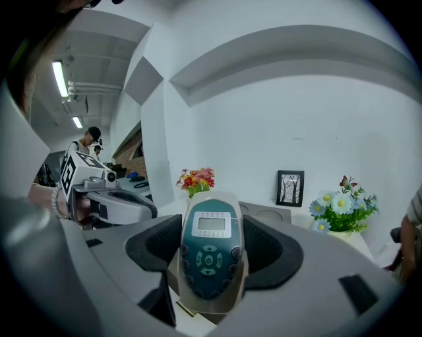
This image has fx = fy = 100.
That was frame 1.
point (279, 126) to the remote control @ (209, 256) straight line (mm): 486
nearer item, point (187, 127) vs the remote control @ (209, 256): remote control @ (209, 256)
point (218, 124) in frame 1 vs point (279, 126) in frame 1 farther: point (218, 124) in frame 1
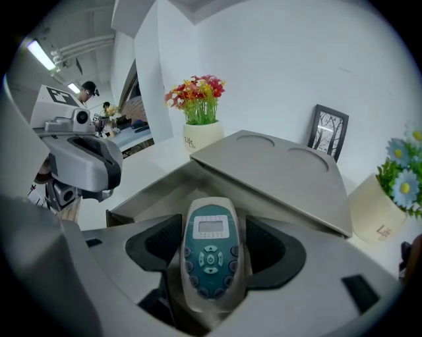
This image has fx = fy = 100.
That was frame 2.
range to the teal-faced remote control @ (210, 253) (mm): 65
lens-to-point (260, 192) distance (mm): 102
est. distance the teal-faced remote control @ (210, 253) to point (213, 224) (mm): 26
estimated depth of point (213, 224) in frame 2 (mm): 86
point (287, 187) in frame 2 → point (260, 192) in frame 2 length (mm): 35
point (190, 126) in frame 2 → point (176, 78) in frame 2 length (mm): 298
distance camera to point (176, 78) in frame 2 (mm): 322
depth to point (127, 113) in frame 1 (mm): 1108
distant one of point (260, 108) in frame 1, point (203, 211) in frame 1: point (260, 108) in frame 1
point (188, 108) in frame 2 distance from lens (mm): 212
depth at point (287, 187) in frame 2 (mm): 98
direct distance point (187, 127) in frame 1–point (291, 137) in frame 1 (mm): 568
